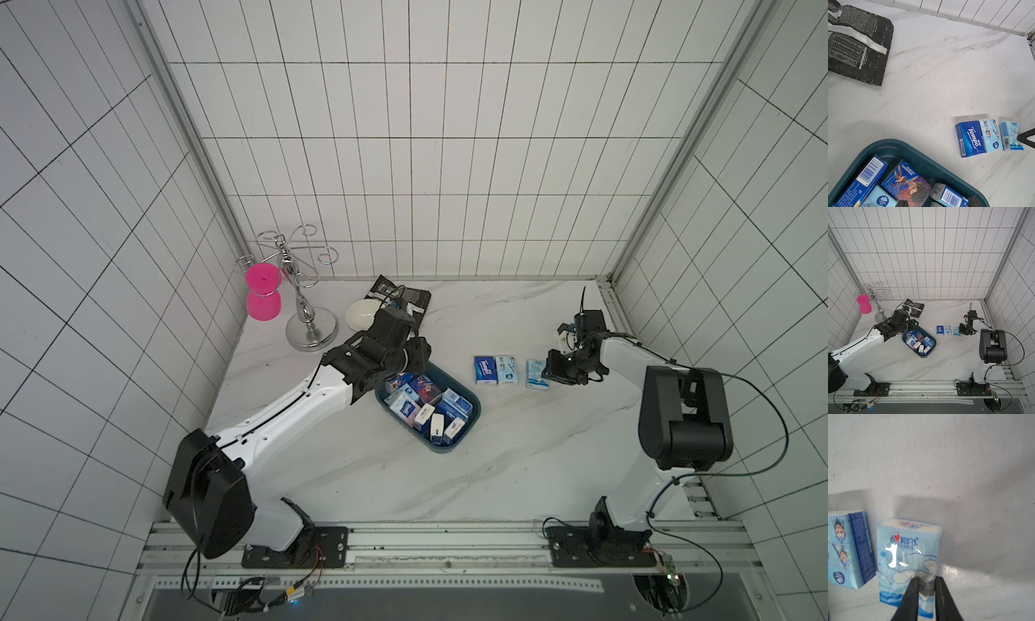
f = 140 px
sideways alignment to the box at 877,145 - 8.3 centimetres left
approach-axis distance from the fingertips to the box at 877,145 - 11.1 centimetres
